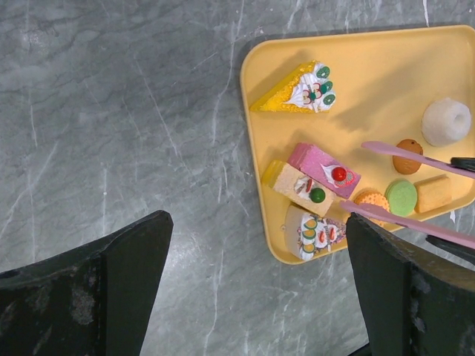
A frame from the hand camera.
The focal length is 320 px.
Compared to 56 mm, is the pink cake seen at x=309, y=159 wider? Format: JSON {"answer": false}
The pink cake seen at x=309, y=159 and the yellow tray seen at x=403, y=68: distance? Answer in millimetres. No need to be exact. Format: JSON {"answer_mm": 166}
Estimate depth: the yellow cake slice seen at x=302, y=94. Answer in millimetres. No need to be exact. Format: JSON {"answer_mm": 278}
Which of these is closer to the viewer: the yellow tray seen at x=403, y=68 or the pink cake seen at x=309, y=159? Format: JSON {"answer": "pink cake"}
From end to end, how long is the pink cake seen at x=309, y=159? Answer in millimetres. No need to be exact. Format: JSON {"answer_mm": 69}
